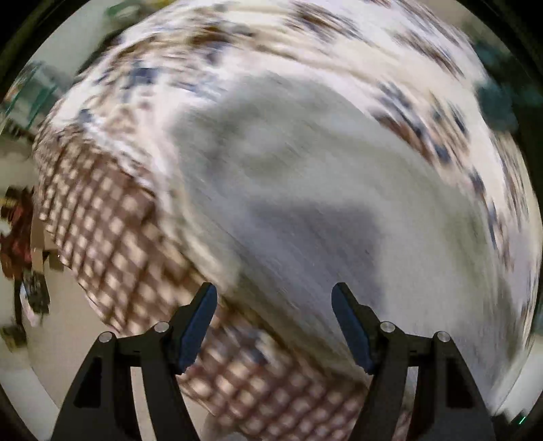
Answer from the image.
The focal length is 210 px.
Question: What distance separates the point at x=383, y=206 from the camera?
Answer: Somewhere near 201 millimeters.

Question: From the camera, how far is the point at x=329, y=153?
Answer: About 212 millimeters.

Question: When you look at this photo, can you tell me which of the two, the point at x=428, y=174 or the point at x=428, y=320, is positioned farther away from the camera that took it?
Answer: The point at x=428, y=174, by depth.

